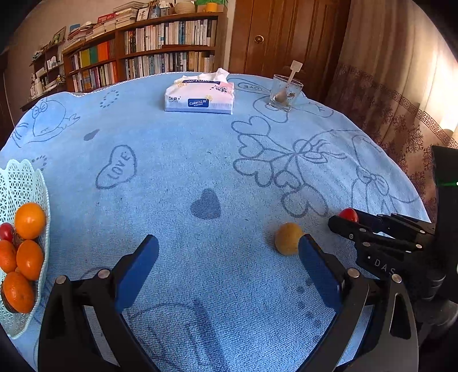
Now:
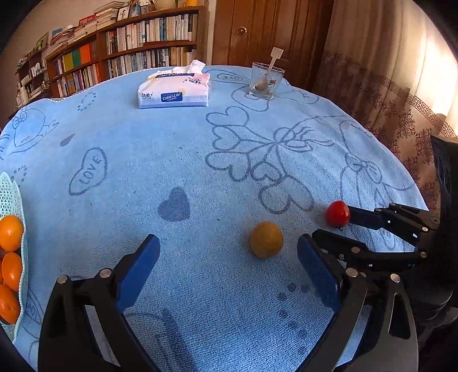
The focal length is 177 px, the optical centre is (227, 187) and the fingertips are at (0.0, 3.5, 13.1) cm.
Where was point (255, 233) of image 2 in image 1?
[279, 233]
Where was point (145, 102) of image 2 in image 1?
[172, 105]
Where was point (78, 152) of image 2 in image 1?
[103, 148]
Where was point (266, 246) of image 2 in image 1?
[289, 245]
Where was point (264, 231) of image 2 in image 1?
[287, 232]
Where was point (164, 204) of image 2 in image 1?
[196, 203]
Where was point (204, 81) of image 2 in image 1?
[229, 90]
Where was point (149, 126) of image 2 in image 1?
[177, 129]
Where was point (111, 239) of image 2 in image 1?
[143, 233]
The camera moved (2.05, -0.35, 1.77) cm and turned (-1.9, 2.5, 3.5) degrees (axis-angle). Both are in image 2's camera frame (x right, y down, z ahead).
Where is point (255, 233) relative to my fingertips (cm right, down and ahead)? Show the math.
In image 1: (279, 233)
Lens distortion: too large to triangulate
Depth ≈ 12.7 cm
Right of the camera = (x - centre x) * depth / focal length = (255 - 227) * 12.7 / 177 = 2.0 cm
Down from the camera = (y - centre y) * depth / focal length = (233 - 187) * 12.7 / 177 = 3.3 cm
Offset = (right, down, depth) - fingertips = (2.0, 3.3, 12.7) - (0.0, 3.5, 13.1) = (2.0, -0.2, -0.4) cm
Between the fingers? maybe
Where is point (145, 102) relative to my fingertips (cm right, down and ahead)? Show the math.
In image 1: (172, 105)
Lens distortion: too large to triangulate
Depth ≈ 25.7 cm
Right of the camera ≈ -14.3 cm
Down from the camera ≈ -14.9 cm
Offset = (right, down, depth) - fingertips = (-14.3, -14.9, 25.7) - (0.0, 3.5, 13.1) = (-14.3, -18.4, 12.6) cm
Between the fingers? no
